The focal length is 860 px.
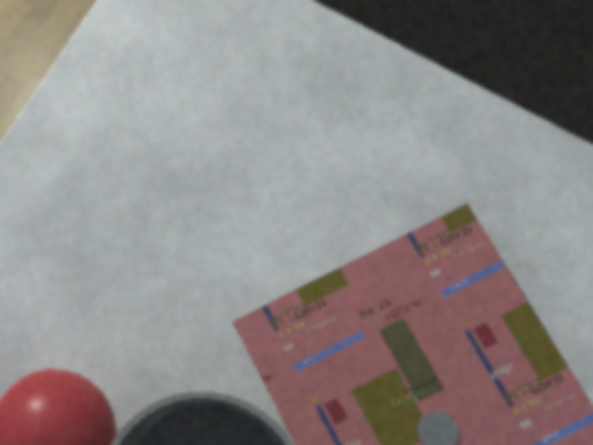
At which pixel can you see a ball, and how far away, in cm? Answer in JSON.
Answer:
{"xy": [53, 433], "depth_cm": 40.3}

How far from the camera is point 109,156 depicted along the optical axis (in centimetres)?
50.5

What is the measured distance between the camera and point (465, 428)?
478mm

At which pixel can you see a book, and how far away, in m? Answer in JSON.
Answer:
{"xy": [515, 409], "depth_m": 0.482}

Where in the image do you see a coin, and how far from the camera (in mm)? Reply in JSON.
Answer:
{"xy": [438, 431], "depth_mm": 474}

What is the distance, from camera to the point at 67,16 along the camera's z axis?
139.9cm

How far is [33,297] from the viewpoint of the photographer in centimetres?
48.2

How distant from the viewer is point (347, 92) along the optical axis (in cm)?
52.5
